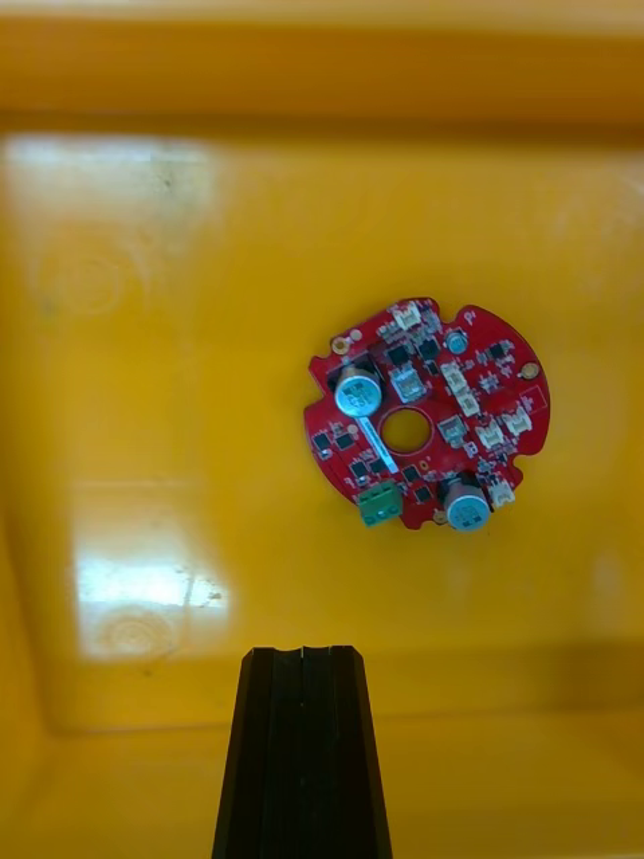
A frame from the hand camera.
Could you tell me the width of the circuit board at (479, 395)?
9.0 cm
